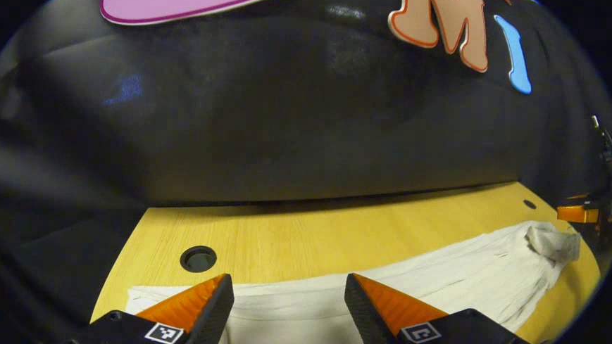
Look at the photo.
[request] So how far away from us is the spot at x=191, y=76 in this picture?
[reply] Around 8.4 inches.
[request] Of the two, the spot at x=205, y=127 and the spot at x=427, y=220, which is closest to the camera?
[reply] The spot at x=205, y=127.
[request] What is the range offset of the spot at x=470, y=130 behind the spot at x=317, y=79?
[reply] Around 4.1 inches.
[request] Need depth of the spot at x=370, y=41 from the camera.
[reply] Around 9.4 inches.
